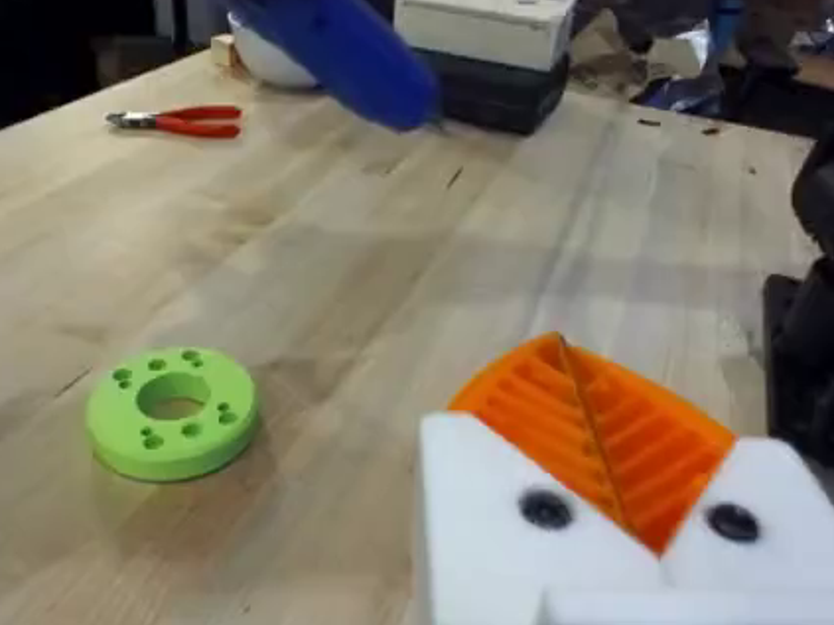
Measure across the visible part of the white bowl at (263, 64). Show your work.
Actual size ~ 9.5 cm
Edges: (232, 37), (302, 88)
Apparent size = sqrt((302 - 232)**2 + (88 - 37)**2) = 87 px
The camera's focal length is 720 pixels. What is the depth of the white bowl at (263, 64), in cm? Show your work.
Depth = focal length * actual size / apparent size = 720 * 9.5 / 87 = 78.6 cm
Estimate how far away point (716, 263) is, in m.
0.589
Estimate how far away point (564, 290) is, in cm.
53.6
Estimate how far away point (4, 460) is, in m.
0.364
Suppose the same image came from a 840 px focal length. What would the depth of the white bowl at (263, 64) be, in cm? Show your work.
Depth = focal length * actual size / apparent size = 840 * 9.5 / 87 = 91.7 cm
